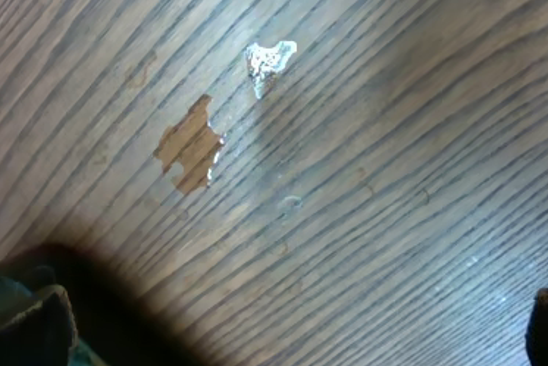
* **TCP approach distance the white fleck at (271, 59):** 13.2 centimetres
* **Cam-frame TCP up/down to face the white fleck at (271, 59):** Up
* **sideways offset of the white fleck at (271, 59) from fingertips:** 1.3 centimetres to the left
